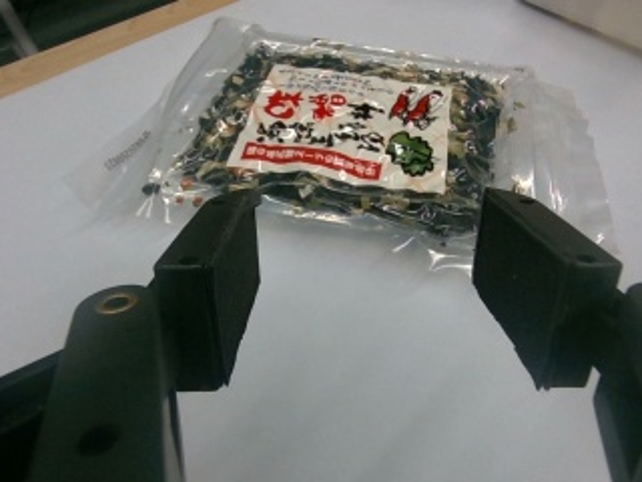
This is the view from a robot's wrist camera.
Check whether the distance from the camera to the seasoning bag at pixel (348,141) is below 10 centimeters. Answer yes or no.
no

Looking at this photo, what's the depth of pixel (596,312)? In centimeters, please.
7.5 centimeters

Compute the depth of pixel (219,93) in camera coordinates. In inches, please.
11.0 inches

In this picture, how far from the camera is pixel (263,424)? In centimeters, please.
17.6 centimeters

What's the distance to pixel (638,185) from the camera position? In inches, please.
9.7 inches

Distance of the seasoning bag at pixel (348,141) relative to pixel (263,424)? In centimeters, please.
15.3 centimeters

